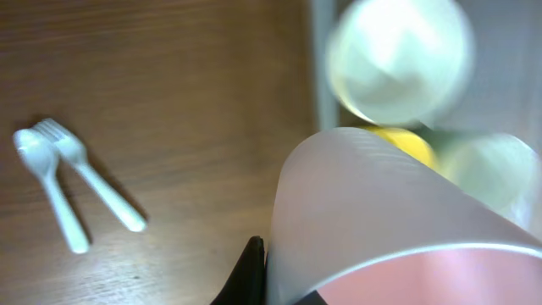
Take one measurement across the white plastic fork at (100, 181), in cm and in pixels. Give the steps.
Actual size ≈ 16.1 cm
Edge pixels: (44, 120), (143, 228)
Apparent size = √((143 − 44)² + (228 − 120)²) = 147 px
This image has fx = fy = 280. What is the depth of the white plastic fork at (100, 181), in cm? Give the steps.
Depth = focal length × actual size / apparent size = 280 × 16.1 / 147 = 30.7 cm
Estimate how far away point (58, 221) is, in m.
0.33
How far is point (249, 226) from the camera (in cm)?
35.2
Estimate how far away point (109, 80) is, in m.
0.29
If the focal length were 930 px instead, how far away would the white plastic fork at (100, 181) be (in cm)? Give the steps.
Depth = focal length × actual size / apparent size = 930 × 16.1 / 147 = 101.9 cm
